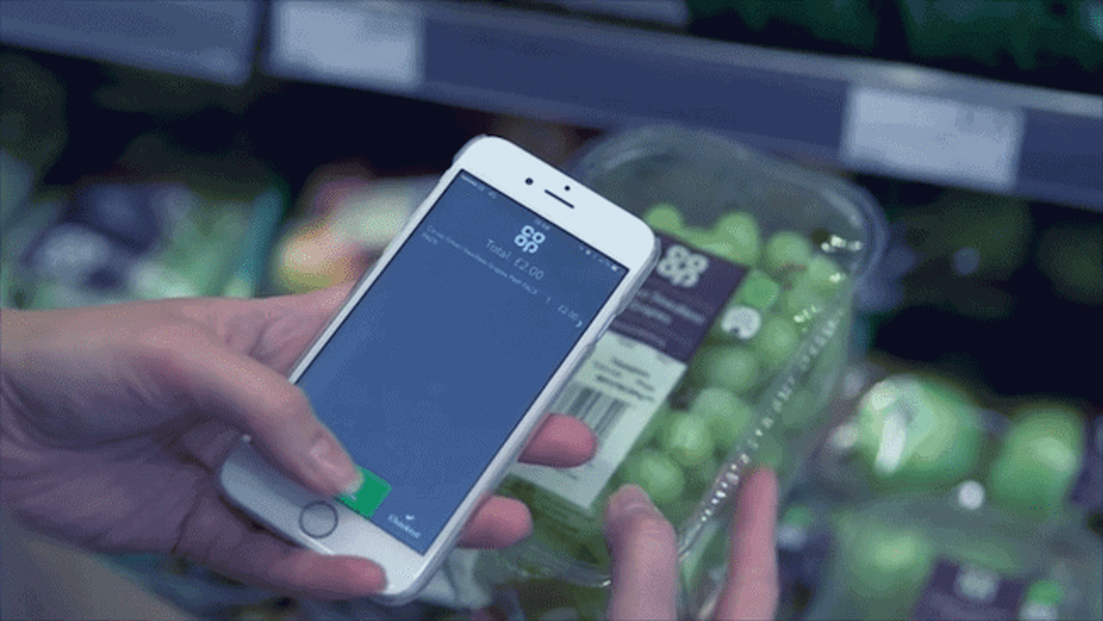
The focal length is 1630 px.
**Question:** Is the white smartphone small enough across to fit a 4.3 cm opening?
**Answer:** No

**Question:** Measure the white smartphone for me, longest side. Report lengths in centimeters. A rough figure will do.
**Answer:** Roughly 15 cm

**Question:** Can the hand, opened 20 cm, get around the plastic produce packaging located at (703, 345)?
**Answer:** Yes

